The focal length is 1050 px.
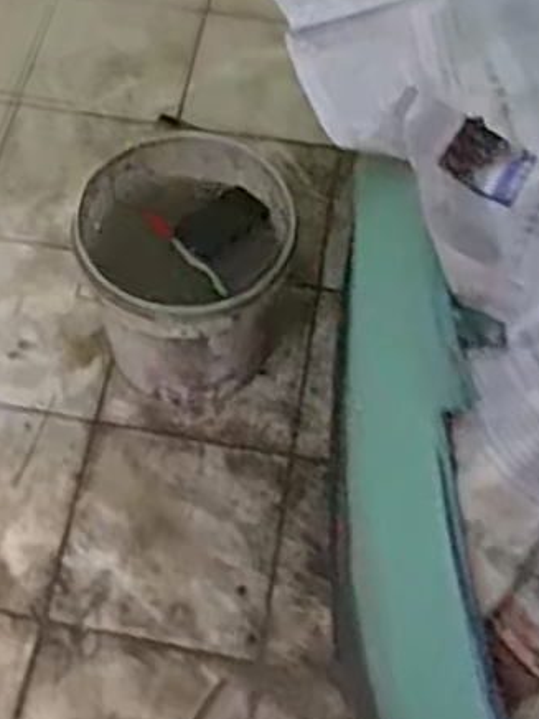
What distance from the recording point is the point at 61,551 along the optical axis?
5.071 ft

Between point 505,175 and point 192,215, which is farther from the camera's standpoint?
point 192,215

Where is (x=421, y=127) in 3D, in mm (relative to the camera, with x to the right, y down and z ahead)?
(103, -157, 712)

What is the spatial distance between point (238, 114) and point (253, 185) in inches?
29.76

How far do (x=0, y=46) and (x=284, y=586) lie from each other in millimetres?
1278

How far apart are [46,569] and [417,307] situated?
0.95m

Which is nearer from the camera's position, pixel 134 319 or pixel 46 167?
pixel 134 319

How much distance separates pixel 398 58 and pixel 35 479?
3.286 ft

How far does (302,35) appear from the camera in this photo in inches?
31.83

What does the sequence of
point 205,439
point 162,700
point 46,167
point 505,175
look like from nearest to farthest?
point 505,175 → point 162,700 → point 205,439 → point 46,167

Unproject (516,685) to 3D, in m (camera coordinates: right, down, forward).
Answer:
(0.162, 0.214, 0.733)

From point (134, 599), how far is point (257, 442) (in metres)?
0.30

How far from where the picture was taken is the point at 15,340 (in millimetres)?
1738

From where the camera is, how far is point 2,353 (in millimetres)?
1724

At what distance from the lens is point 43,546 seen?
5.083ft

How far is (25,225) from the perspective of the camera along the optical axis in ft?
6.07

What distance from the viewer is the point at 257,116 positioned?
227.0cm

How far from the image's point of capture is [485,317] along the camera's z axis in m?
0.72

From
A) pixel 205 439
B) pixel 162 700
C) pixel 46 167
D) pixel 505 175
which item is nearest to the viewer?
pixel 505 175

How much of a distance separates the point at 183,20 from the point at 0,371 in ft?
3.04

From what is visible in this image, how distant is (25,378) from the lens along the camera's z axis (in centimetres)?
171.2

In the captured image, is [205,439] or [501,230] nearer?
[501,230]

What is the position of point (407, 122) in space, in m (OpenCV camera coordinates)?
(0.094, -0.160, 0.711)
